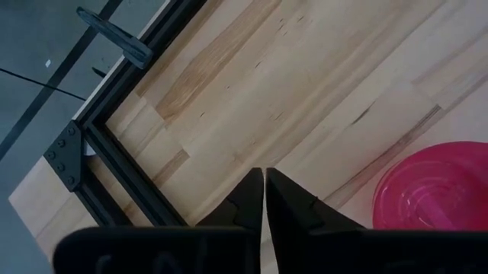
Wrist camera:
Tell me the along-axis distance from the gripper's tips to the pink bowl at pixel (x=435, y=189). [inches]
Close to 4 inches.
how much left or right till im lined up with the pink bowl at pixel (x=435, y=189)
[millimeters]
155 millimeters right to line up with the pink bowl at pixel (x=435, y=189).
